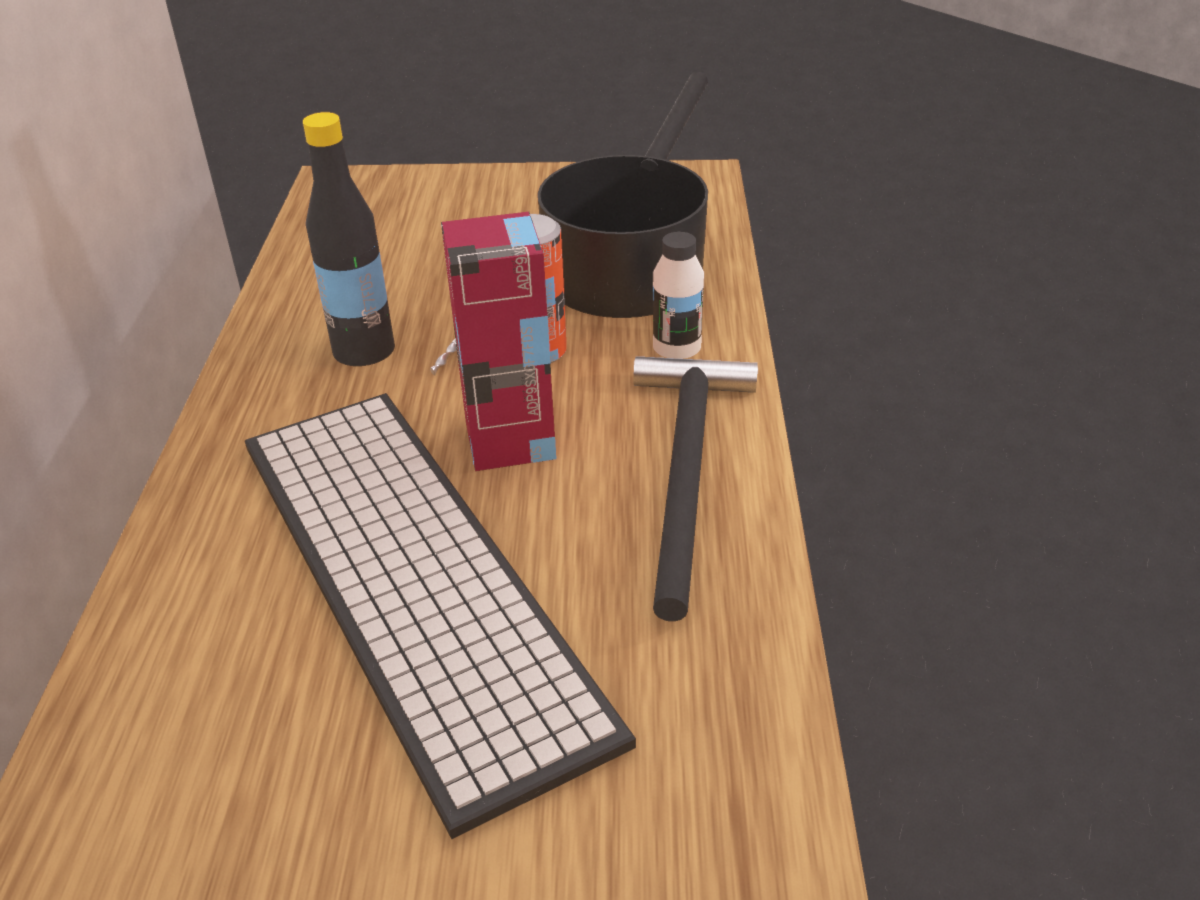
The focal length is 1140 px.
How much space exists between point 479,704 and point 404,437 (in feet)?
0.967

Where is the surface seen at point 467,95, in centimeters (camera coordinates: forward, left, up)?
(351.2, 40.7, 108.9)

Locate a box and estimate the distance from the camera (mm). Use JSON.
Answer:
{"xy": [501, 338], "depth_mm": 880}

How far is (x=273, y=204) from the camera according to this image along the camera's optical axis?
2.983m

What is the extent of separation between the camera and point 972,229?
2793 millimetres

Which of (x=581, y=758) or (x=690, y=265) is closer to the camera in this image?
(x=581, y=758)

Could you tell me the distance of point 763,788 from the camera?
0.715 metres

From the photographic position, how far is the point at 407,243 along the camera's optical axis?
1.261 metres

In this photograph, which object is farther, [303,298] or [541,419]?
[303,298]

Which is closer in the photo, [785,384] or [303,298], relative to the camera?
[303,298]

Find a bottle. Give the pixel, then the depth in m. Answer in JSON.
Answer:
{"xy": [345, 251], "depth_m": 1.004}

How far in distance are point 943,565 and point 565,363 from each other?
107.1 cm

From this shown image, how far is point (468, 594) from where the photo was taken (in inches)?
32.51

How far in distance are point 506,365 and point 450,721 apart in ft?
0.950

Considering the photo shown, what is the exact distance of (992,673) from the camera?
5.695 ft

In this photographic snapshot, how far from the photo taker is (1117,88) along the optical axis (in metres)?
3.435

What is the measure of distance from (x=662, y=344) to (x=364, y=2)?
3618 mm

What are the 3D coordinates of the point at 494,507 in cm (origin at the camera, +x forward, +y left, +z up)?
(92.3, 8.5, -4.6)

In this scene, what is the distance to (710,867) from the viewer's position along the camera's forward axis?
67.4 cm
